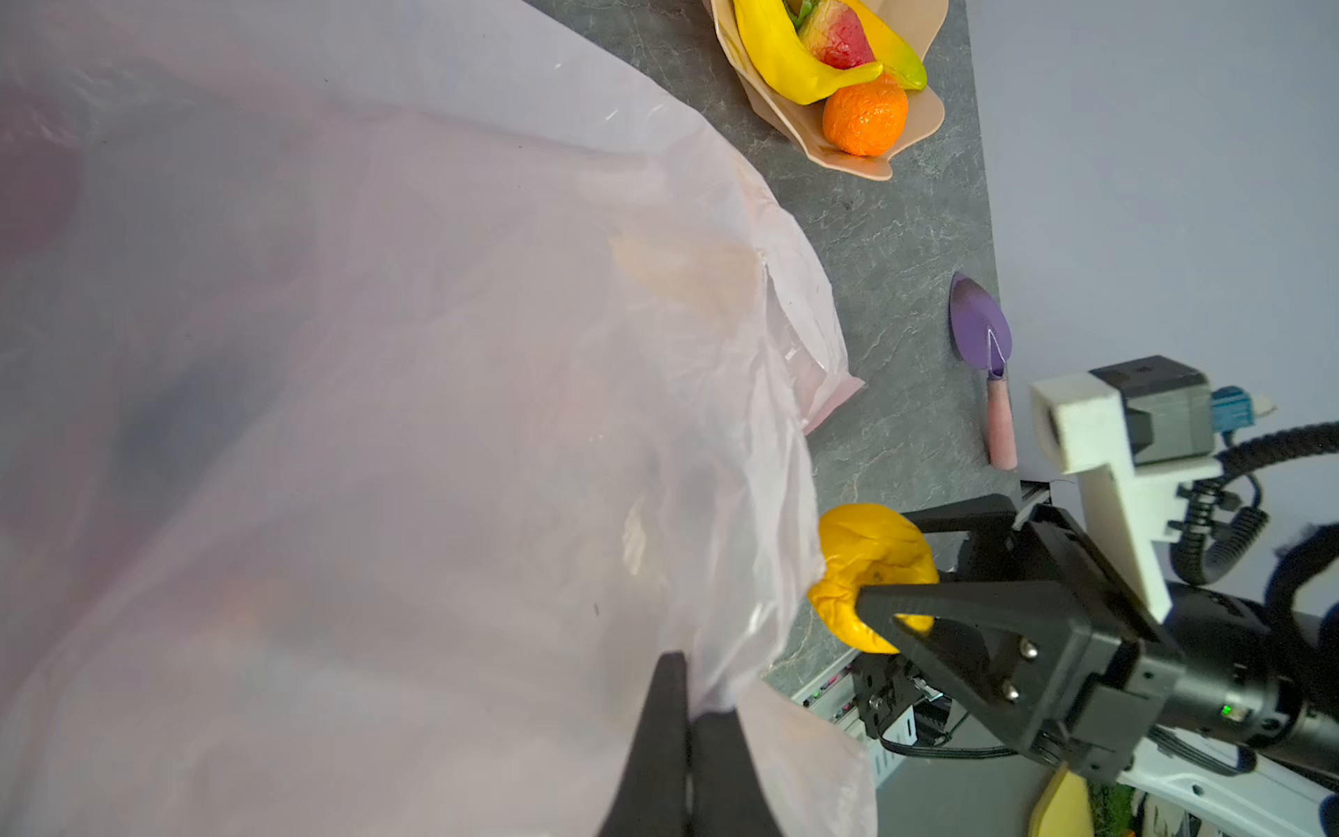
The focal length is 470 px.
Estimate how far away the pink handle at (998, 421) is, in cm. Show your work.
True size ≈ 10.0 cm
Opposite edges: (993, 379), (1005, 469)
Size in pixels = √((1005 − 993)² + (469 − 379)²) = 91 px
Distance = focal length × true size / size in pixels = 470 × 10.0 / 91 = 51.6 cm
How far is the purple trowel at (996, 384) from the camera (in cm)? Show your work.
True size ≈ 20.2 cm
Opposite edges: (963, 274), (1016, 451)
Size in pixels = √((1016 − 963)² + (451 − 274)²) = 185 px
Distance = focal length × true size / size in pixels = 470 × 20.2 / 185 = 51.3 cm
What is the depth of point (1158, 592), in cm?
17.4
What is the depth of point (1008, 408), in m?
0.540
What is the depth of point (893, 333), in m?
0.462
